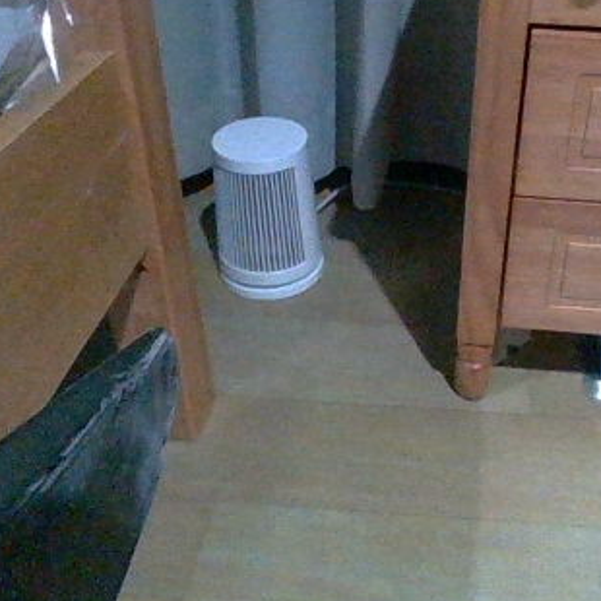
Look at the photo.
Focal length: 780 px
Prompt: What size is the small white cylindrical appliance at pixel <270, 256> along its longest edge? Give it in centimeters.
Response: 21.3 centimeters.

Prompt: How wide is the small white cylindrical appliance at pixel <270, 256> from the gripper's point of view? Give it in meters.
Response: 0.113 meters.

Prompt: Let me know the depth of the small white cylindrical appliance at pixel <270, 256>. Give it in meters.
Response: 0.911 meters.

